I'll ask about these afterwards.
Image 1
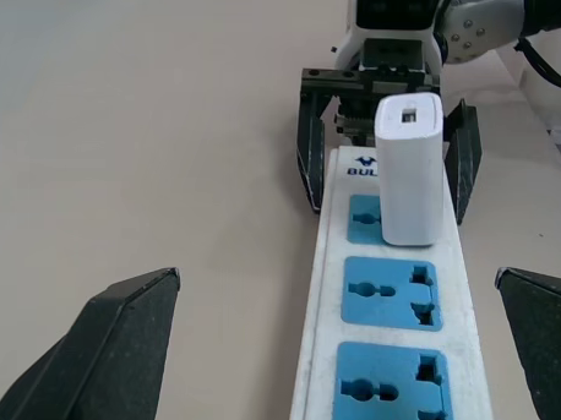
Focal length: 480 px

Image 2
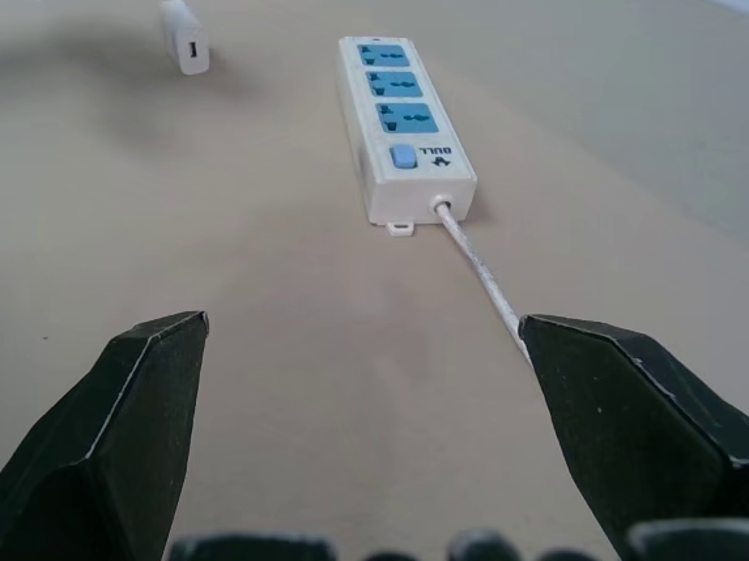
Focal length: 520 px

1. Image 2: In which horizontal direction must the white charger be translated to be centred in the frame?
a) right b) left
a) right
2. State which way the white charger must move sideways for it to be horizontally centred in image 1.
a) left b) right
a) left
